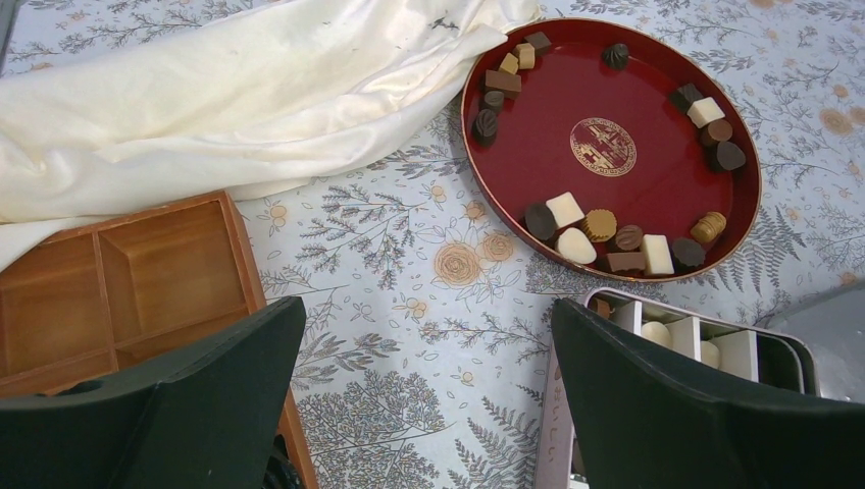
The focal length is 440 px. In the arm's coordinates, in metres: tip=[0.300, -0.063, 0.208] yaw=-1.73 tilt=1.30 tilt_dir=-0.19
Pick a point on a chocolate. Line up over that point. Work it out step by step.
Chocolate: pixel (485, 127)
Spot straight below the gripper: (398, 382)
Offset right in the picture ≈ 0.071 m
Offset up in the picture ≈ 0.228 m
Picture right, in the arm's axes = (cos(yaw), sin(yaw)) = (cos(-1.73), sin(-1.73)) = (-0.159, -0.987)
Picture up, in the arm's axes = (-sin(yaw), cos(yaw)) = (0.987, -0.159)
Move = offset right × picture right + offset up × picture up = 0.071 × (-0.159, -0.987) + 0.228 × (0.987, -0.159) = (0.214, -0.106) m
Goal = tip + move = (0.300, -0.063) + (0.214, -0.106) = (0.514, -0.169) m
Length of the move = √(0.214² + (-0.106)²) = 0.239 m
Already lined up (within 0.02 m)? 0.239 ≥ 0.02, so no
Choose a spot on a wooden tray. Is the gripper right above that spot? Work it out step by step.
Wooden tray: pixel (136, 282)
Spot straight below the gripper: (398, 382)
Offset right in the picture ≈ -0.201 m
Offset up in the picture ≈ 0.068 m
Picture right, in the arm's axes = (cos(yaw), sin(yaw)) = (cos(-1.73), sin(-1.73)) = (-0.159, -0.987)
Picture up, in the arm's axes = (-sin(yaw), cos(yaw)) = (0.987, -0.159)
Move = offset right × picture right + offset up × picture up = -0.201 × (-0.159, -0.987) + 0.068 × (0.987, -0.159) = (0.099, 0.188) m
Goal = tip + move = (0.300, -0.063) + (0.099, 0.188) = (0.399, 0.125) m
Length of the move = √(0.099² + 0.188²) = 0.212 m
Lined up (within 0.02 m)? 0.212 ≥ 0.02, so no
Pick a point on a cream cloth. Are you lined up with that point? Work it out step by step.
Cream cloth: pixel (274, 97)
Spot straight below the gripper: (398, 382)
Offset right in the picture ≈ -0.117 m
Offset up in the picture ≈ 0.229 m
Picture right, in the arm's axes = (cos(yaw), sin(yaw)) = (cos(-1.73), sin(-1.73)) = (-0.159, -0.987)
Picture up, in the arm's axes = (-sin(yaw), cos(yaw)) = (0.987, -0.159)
Move = offset right × picture right + offset up × picture up = -0.117 × (-0.159, -0.987) + 0.229 × (0.987, -0.159) = (0.245, 0.079) m
Goal = tip + move = (0.300, -0.063) + (0.245, 0.079) = (0.545, 0.016) m
Length of the move = √(0.245² + 0.079²) = 0.257 m
Lined up (within 0.02 m)? 0.257 ≥ 0.02, so no
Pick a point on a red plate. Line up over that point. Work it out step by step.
Red plate: pixel (583, 102)
Spot straight below the gripper: (398, 382)
Offset right in the picture ≈ 0.182 m
Offset up in the picture ≈ 0.285 m
Picture right, in the arm's axes = (cos(yaw), sin(yaw)) = (cos(-1.73), sin(-1.73)) = (-0.159, -0.987)
Picture up, in the arm's axes = (-sin(yaw), cos(yaw)) = (0.987, -0.159)
Move = offset right × picture right + offset up × picture up = 0.182 × (-0.159, -0.987) + 0.285 × (0.987, -0.159) = (0.252, -0.225) m
Goal = tip + move = (0.300, -0.063) + (0.252, -0.225) = (0.552, -0.288) m
Length of the move = √(0.252² + (-0.225)²) = 0.338 m
Already lined up (within 0.02 m)? 0.338 ≥ 0.02, so no
